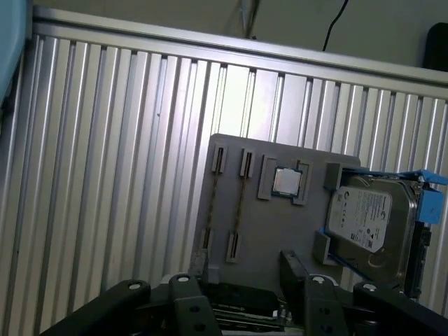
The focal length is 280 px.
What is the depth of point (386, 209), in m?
0.255
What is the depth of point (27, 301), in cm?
36.3
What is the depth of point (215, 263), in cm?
36.5
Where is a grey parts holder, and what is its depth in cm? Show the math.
Location: (276, 223)
Endpoints: (199, 205), (323, 226)
Size in pixels = √((323 - 199)² + (226 - 205)²) = 126 px
True size ≈ 16.8 cm
Distance = focal length · true size / size in pixels = 280 · 16.8 / 126 = 37.3 cm
